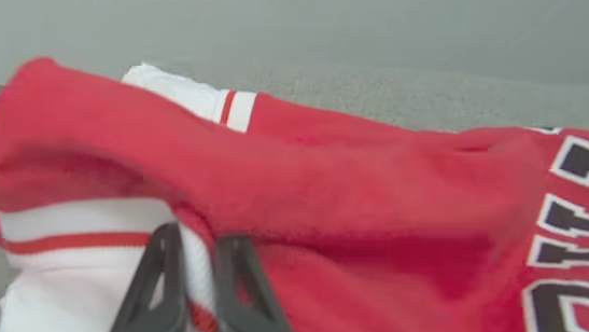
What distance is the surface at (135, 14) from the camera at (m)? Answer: approximately 0.645 m
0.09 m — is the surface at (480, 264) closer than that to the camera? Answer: nope
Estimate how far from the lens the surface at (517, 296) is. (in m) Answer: approximately 0.135 m
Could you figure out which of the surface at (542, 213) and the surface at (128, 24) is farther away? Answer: the surface at (128, 24)
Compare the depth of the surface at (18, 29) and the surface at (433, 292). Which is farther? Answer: the surface at (18, 29)
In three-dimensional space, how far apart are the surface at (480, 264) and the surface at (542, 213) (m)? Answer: approximately 0.030 m
